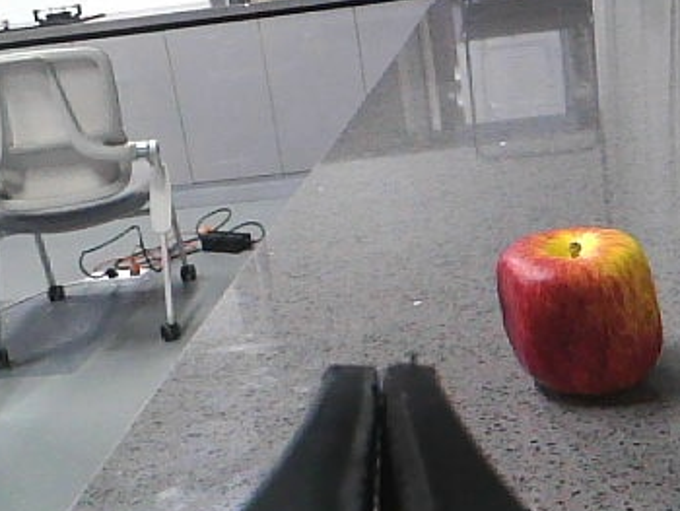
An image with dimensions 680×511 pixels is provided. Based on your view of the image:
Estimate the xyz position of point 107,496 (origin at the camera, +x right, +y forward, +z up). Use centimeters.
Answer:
(-9.4, 40.6, -9.8)

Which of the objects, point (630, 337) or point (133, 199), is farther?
point (133, 199)

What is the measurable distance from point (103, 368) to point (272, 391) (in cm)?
234.4

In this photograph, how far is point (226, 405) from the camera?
1.528 feet

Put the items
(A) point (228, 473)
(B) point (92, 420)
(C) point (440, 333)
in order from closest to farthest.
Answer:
(A) point (228, 473), (C) point (440, 333), (B) point (92, 420)

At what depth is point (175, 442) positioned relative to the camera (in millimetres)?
438

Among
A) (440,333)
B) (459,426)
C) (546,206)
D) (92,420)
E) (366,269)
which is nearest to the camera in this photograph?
(459,426)

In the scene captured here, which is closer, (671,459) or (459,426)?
(459,426)

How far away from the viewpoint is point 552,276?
391 millimetres

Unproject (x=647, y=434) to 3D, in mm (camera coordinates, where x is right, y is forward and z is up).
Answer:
(121, 378, -70)

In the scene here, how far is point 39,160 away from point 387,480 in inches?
108.26

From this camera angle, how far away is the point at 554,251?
1.364 feet

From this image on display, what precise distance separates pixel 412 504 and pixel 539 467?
0.297 meters

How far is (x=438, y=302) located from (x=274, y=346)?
9.7 cm

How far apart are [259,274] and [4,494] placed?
1712 millimetres

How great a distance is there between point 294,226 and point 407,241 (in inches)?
4.46

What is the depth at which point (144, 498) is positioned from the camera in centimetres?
39.9

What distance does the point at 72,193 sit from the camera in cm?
275.3

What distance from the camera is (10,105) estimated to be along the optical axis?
2.624 m

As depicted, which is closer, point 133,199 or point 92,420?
point 92,420

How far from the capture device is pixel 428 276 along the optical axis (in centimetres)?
58.8

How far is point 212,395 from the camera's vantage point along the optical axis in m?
0.480

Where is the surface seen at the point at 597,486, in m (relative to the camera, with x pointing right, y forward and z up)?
(0.093, 0.351, -0.083)
